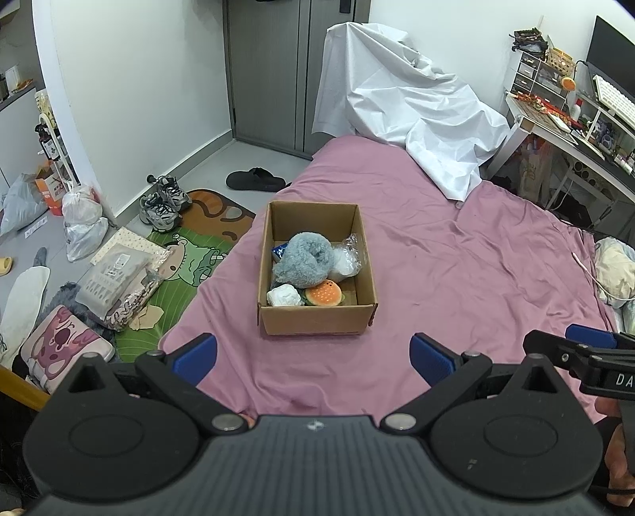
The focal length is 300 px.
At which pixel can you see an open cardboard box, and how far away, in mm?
(313, 322), 402 mm

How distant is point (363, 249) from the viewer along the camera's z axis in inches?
17.52

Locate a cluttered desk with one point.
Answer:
(572, 118)

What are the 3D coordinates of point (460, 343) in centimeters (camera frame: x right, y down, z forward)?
(23.7, 12.6, 42.6)

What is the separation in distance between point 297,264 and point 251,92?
1.44 meters

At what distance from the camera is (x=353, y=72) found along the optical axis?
29.24 inches

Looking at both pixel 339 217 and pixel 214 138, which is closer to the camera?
pixel 339 217

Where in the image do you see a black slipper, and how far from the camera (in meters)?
(256, 181), 1.348 meters

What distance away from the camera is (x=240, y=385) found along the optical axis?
0.39m

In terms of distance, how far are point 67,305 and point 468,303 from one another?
136.3 centimetres

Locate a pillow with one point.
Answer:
[614,270]

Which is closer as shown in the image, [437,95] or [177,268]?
[437,95]

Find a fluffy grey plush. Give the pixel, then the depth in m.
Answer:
(303, 260), 0.429 m

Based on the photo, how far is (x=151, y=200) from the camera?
44.46 inches

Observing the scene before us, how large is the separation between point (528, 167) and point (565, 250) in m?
0.47

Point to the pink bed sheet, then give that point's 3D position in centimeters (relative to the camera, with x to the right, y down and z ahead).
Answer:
(456, 270), at (27.3, 1.0, 52.3)

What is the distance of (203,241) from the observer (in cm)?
115.9

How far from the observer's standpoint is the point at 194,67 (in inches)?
45.64

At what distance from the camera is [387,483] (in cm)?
4.2

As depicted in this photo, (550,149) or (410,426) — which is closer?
(410,426)

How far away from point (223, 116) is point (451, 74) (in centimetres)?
127.3

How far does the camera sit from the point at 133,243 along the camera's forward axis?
1103 mm

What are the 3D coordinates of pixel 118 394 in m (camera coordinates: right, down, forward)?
(-0.052, 0.034, 0.060)
